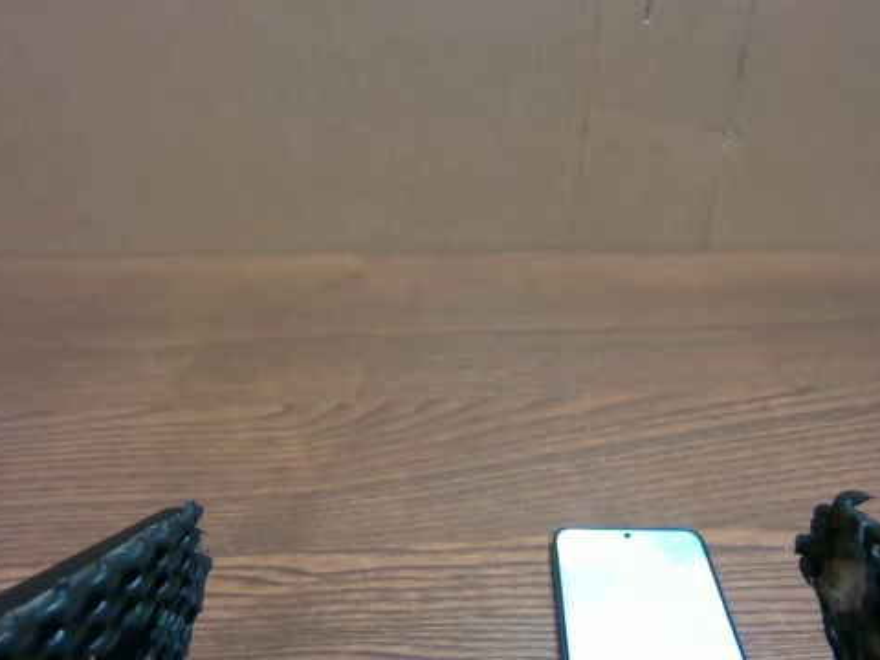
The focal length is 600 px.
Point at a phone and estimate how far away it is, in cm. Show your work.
Position in the image: (638, 591)
Edge pixels: (556, 594), (723, 594)
Span in the image = 723 - 556 = 167 px
Real span ≈ 7.7 cm
Depth = focal length × real span / span in the image = 600 × 7.7 / 167 = 27.7 cm
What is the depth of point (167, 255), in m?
0.588
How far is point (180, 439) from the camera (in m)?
0.359
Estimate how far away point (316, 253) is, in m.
0.600
